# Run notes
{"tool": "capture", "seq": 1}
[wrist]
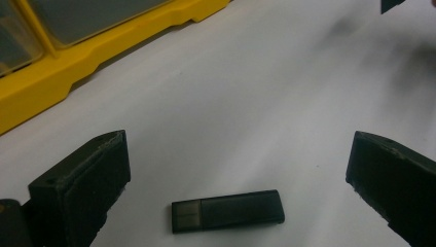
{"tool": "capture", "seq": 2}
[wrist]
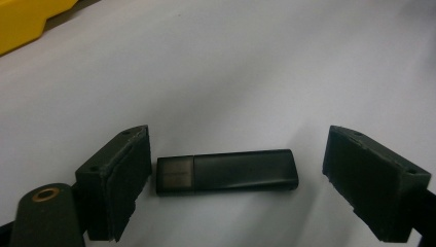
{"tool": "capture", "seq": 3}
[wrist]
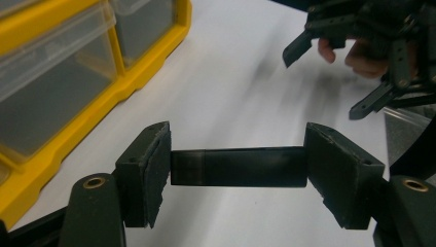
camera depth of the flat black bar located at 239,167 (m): 0.084
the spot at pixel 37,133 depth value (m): 0.167
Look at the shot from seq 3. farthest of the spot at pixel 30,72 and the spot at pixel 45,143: spot at pixel 45,143
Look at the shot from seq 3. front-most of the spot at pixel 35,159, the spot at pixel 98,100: spot at pixel 35,159
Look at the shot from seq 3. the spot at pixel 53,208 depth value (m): 0.177
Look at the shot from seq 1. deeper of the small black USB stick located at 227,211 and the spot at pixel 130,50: spot at pixel 130,50
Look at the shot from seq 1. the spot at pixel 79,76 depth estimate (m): 0.157
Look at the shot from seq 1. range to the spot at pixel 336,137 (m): 0.168
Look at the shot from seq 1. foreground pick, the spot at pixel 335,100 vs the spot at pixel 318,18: spot at pixel 335,100
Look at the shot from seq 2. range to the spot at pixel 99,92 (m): 0.120
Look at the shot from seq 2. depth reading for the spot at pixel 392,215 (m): 0.062
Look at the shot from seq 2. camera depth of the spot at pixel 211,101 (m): 0.124
